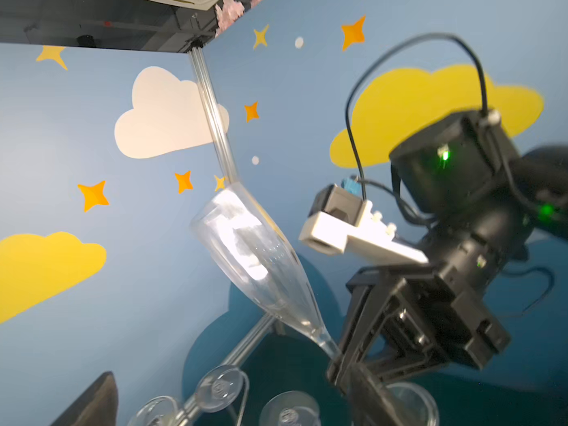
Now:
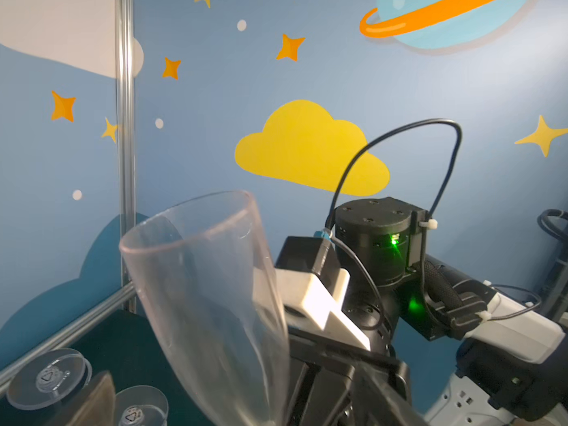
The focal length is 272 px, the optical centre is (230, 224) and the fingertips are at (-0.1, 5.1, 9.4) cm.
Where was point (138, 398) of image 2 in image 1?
[291, 401]
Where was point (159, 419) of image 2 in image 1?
[311, 418]
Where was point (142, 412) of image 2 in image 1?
[296, 412]
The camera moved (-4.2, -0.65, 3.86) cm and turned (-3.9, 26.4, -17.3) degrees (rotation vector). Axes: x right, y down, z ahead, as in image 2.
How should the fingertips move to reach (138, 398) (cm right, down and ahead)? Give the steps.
Same point in image 1: (291, 401)
Lens distortion: small, but non-square pixels can throw off triangulation
Depth ≈ 30.2 cm
Right of the camera ≈ -10.2 cm
Down from the camera ≈ 17.9 cm
From the fingertips = (right, down, depth) − fingertips = (-10.2, 17.9, 30.2) − (-0.1, 5.1, 9.4) = (-10.1, 12.8, 20.8) cm
Between the fingers? no
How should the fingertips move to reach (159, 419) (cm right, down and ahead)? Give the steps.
Same point in image 1: (311, 418)
Lens distortion: small, but non-square pixels can throw off triangulation
Depth ≈ 28.5 cm
Right of the camera ≈ -7.3 cm
Down from the camera ≈ 19.0 cm
From the fingertips = (right, down, depth) − fingertips = (-7.3, 19.0, 28.5) − (-0.1, 5.1, 9.4) = (-7.2, 13.9, 19.1) cm
Between the fingers? no
